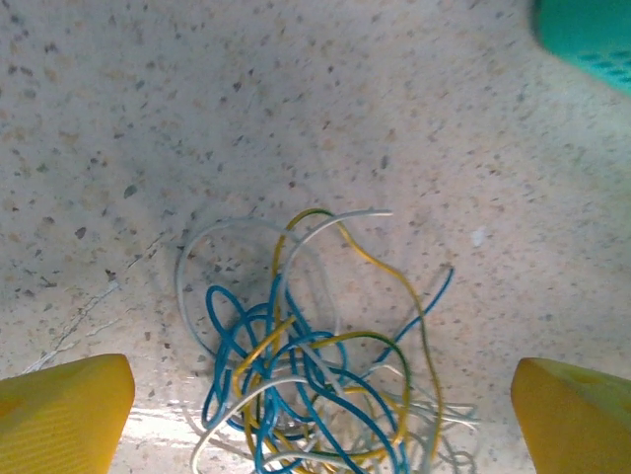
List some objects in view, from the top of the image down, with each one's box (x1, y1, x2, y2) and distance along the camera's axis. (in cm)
1. green plastic basket: [534, 0, 631, 94]; 15.8 cm
2. tangled wire bundle: [176, 208, 478, 474]; 13.4 cm

